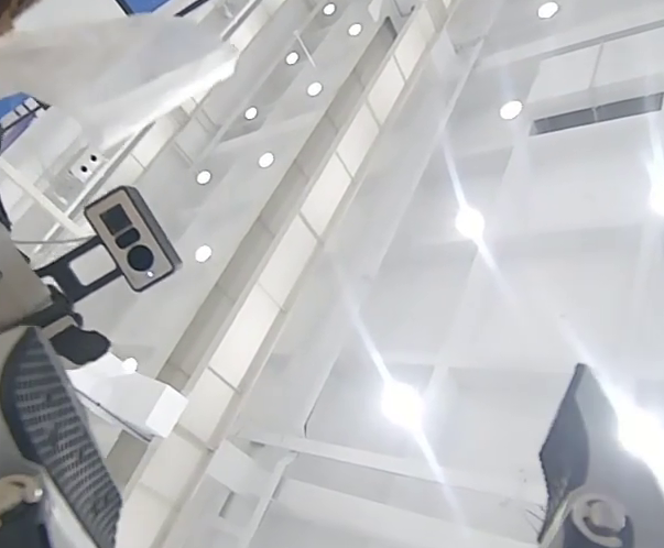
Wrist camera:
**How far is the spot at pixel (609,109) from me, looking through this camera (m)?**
Somewhere near 5.341 m.

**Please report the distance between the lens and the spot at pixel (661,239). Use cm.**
It's 447.4 cm away.

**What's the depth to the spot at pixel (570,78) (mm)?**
Close to 5711 mm.

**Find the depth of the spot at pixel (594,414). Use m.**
It's roughly 0.103 m from the lens.

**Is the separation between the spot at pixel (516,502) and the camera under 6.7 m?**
yes

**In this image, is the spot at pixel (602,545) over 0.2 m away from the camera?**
no

